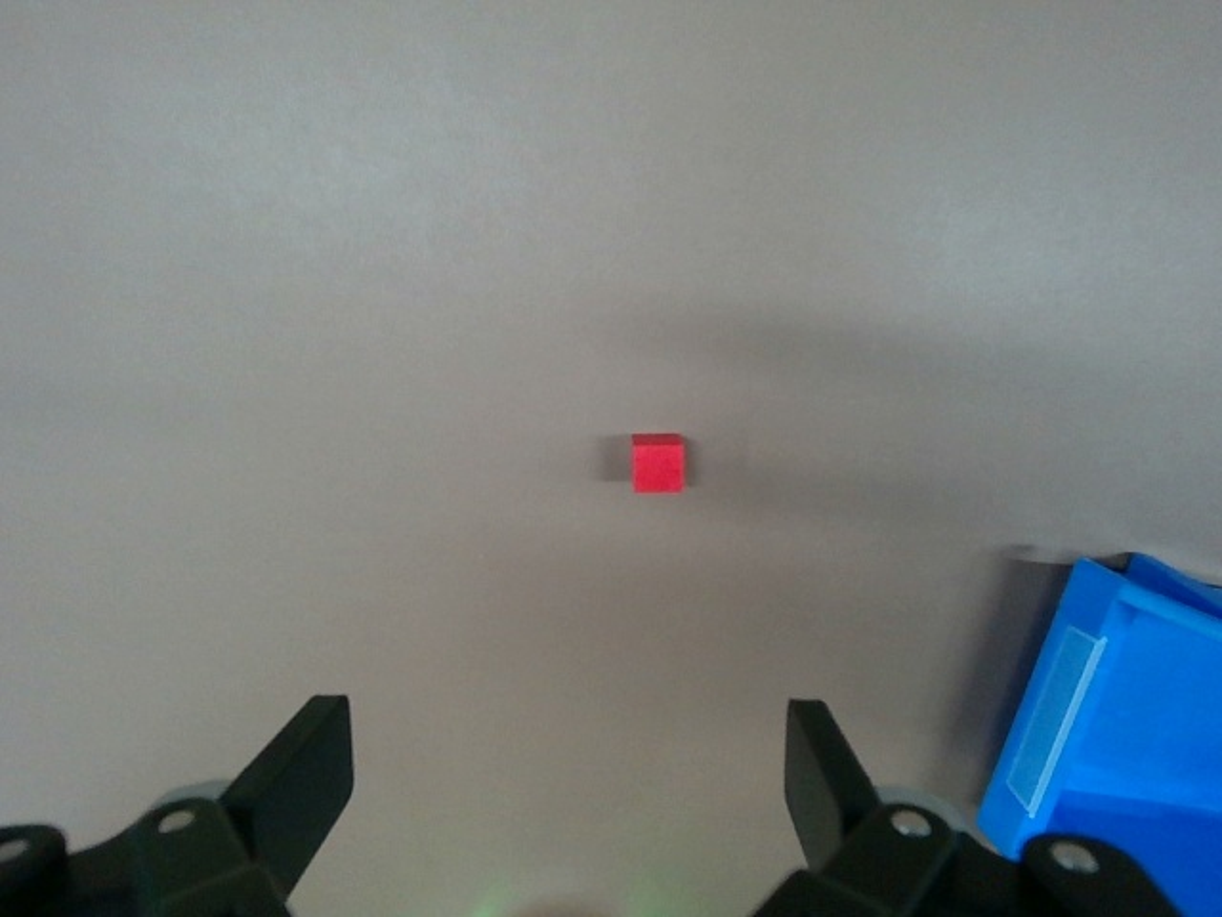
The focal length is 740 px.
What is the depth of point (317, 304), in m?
0.517
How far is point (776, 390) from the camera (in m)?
0.537
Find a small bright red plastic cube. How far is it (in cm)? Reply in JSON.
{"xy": [655, 449], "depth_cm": 51.6}
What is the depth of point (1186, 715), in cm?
61.4
